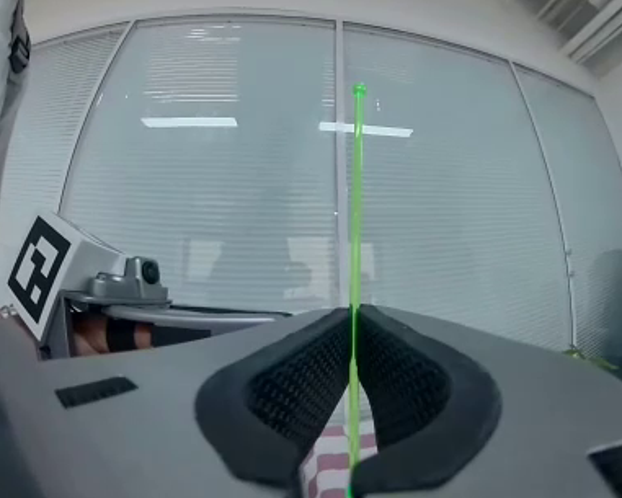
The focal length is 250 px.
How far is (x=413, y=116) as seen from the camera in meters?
0.847

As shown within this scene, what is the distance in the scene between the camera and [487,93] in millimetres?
868

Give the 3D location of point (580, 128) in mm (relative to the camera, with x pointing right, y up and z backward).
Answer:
(1754, 684, -877)

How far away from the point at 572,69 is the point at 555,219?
1.528 m

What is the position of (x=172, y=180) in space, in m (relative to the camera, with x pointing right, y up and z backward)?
(-0.490, 0.214, -0.804)

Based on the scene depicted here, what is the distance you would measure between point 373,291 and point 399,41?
1177 millimetres

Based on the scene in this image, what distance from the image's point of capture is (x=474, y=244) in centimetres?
81.9

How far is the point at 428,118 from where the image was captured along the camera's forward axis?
2.782 feet

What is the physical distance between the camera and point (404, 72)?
86.1cm

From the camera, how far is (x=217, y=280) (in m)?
0.796

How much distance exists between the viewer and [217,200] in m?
0.807

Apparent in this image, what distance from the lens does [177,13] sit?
823 millimetres

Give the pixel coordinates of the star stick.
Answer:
[356, 231]

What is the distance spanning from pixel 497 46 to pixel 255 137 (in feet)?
5.098

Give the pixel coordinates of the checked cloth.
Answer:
(325, 492)

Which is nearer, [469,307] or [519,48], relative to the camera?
[469,307]

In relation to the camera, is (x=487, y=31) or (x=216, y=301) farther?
(x=487, y=31)

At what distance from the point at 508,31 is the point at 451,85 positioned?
0.954m
